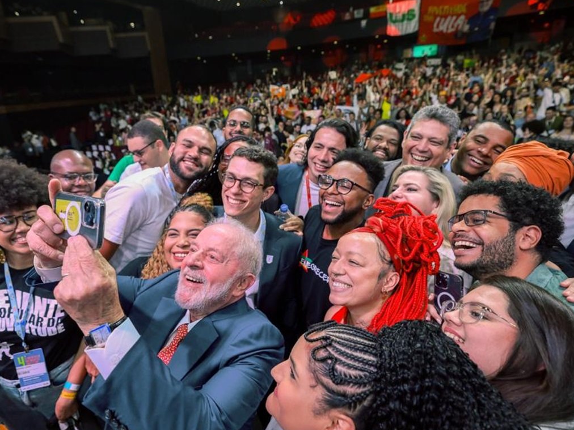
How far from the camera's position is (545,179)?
209 centimetres

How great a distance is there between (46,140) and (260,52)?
941cm

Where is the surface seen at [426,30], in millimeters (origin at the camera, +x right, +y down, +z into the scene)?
(4516, -6009, 11059)

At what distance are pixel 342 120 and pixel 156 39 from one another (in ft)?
36.3

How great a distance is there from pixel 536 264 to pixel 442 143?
4.61 ft

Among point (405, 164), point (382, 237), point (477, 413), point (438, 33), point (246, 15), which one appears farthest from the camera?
point (246, 15)

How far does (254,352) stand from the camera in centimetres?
122

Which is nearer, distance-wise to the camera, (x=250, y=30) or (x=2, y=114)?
(x=2, y=114)

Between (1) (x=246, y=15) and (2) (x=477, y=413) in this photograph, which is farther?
(1) (x=246, y=15)

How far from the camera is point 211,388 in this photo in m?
1.08

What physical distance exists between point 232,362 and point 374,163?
1468 mm

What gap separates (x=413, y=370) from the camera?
2.46 feet

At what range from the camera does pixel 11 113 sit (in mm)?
9626

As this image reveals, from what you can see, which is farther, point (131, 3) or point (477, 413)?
point (131, 3)

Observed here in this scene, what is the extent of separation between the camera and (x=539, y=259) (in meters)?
1.52

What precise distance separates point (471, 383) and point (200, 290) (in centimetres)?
98

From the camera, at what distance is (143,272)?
2068mm

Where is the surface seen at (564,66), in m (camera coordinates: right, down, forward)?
(8.51, -4.56, 10.51)

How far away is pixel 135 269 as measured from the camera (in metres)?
2.16

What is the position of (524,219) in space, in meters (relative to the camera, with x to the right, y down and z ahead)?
(1.05, 0.02, 1.51)

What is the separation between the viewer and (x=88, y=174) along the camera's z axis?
2752mm

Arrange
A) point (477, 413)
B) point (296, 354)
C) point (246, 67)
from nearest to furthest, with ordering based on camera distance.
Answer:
point (477, 413), point (296, 354), point (246, 67)

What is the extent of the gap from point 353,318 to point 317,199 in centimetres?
149
